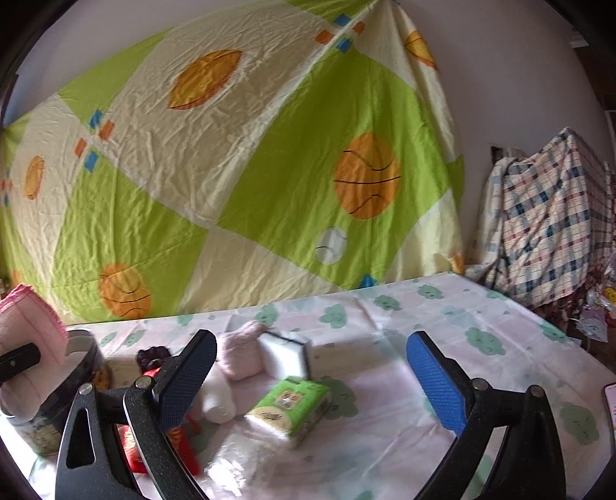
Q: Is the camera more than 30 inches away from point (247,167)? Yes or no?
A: no
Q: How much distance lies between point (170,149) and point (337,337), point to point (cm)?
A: 42.0 centimetres
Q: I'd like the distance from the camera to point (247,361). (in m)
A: 0.239 metres
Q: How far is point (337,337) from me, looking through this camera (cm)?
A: 32.0 centimetres
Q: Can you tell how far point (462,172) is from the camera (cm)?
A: 40.2 centimetres
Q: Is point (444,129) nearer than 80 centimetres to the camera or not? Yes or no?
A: yes
